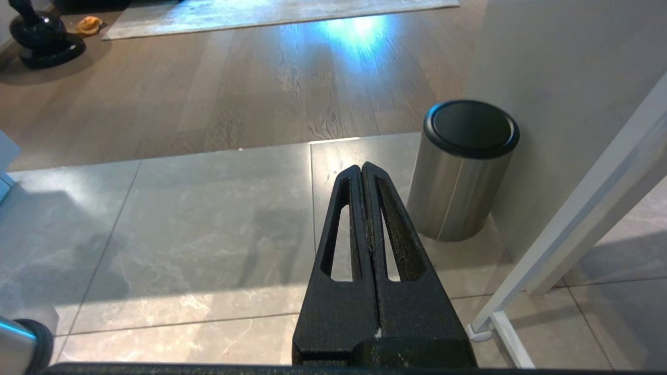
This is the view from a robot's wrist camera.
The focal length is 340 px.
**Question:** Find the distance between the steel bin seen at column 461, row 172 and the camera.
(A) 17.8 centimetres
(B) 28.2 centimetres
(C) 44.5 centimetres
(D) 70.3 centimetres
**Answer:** D

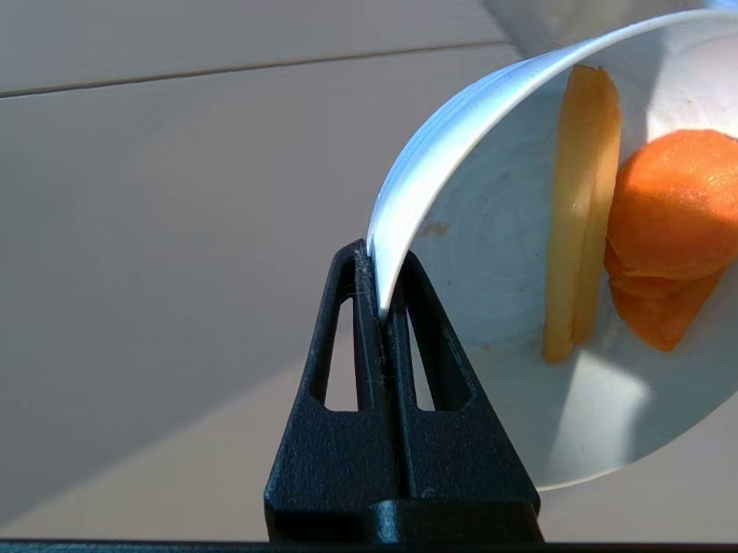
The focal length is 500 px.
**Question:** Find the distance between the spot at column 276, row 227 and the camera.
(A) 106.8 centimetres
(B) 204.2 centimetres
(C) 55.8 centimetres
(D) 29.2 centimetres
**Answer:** D

